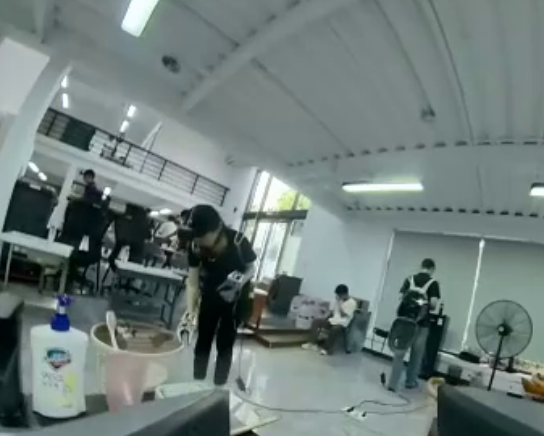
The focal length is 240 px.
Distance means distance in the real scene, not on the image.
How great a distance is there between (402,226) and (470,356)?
9.215ft

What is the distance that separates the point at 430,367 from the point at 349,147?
3708 mm

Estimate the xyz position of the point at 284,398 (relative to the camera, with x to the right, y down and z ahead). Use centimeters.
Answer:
(4.4, 169.7, 196.6)

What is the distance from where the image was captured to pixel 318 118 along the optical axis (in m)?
3.040

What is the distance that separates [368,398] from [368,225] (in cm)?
370.4

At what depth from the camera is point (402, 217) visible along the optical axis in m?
4.581

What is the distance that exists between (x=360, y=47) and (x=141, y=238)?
3.132m

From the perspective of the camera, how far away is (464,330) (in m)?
3.063

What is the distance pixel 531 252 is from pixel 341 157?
11.905ft

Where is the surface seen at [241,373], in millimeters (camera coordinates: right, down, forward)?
(-407, 1652, 2371)

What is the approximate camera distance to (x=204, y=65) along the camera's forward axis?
2748mm

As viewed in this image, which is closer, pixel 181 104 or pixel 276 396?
pixel 276 396

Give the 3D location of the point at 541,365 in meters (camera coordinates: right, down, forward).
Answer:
(4.139, 2.155, 1.891)

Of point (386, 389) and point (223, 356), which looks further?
point (386, 389)

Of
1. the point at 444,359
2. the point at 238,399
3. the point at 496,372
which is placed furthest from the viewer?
the point at 444,359

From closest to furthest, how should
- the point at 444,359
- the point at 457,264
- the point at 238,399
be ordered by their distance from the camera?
the point at 238,399 → the point at 444,359 → the point at 457,264

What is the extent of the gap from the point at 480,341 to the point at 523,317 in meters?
0.761

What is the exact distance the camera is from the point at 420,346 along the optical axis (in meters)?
2.446

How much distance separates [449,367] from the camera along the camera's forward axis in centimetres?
273.0

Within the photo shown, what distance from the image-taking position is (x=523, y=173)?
2073 millimetres

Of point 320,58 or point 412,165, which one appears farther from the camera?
point 412,165

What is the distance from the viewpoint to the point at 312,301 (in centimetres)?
481.3

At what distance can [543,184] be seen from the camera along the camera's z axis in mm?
1619
